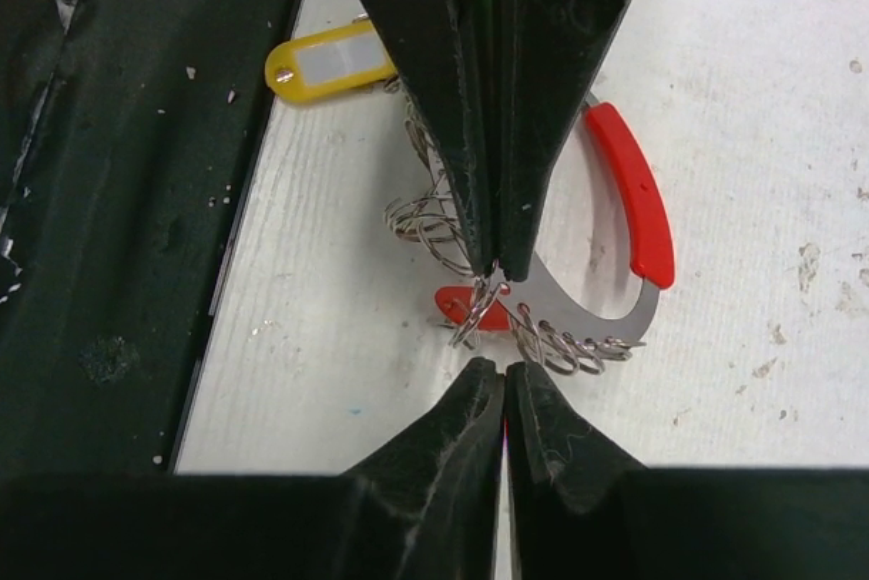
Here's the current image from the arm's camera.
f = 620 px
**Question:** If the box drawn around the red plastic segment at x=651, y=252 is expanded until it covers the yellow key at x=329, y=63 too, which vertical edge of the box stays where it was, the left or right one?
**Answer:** right

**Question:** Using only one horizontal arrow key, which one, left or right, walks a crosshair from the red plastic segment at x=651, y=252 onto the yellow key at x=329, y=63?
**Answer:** left

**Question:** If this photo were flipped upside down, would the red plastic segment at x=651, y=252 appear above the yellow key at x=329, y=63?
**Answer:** yes

